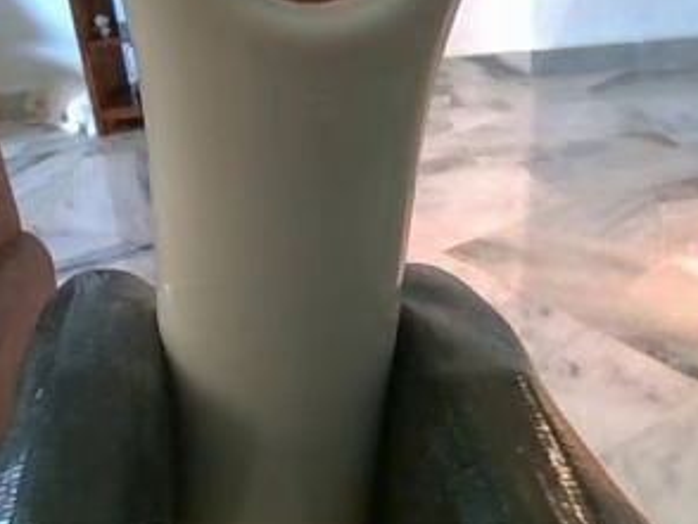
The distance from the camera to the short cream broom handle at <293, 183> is 6.8 cm.
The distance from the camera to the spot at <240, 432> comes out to 7.9 cm.
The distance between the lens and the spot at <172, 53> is 6.4 cm.
